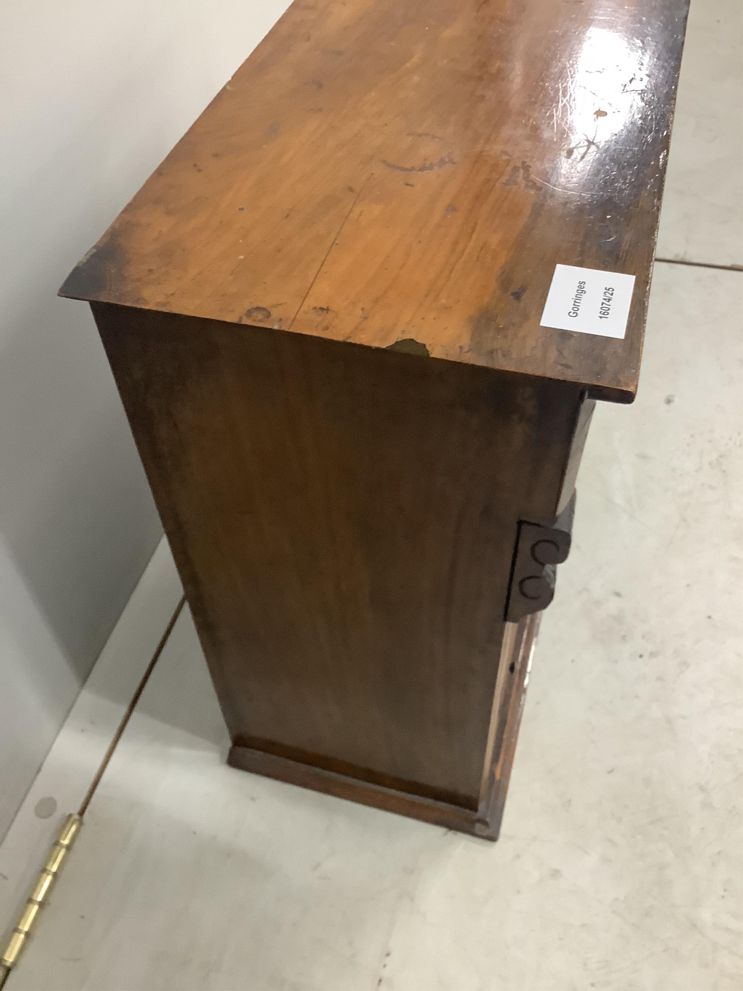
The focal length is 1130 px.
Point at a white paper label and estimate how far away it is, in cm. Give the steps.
Location: (589, 301)
Opposite edges: (547, 299), (630, 302)
Apparent span = sqrt((630 - 547)^2 + (302 - 299)^2) = 83 px
True span ≈ 5.0 cm
Distance = focal length * true span / apparent span = 1130 * 5.0 / 83 = 68.1 cm
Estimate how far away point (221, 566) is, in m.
0.890
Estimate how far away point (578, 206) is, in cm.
73.7
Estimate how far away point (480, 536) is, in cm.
77.5
